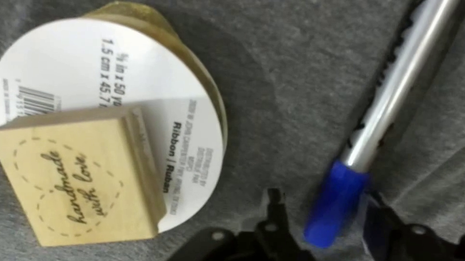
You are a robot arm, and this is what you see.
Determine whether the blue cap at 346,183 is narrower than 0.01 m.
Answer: Nope
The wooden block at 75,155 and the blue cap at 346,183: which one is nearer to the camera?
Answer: The wooden block
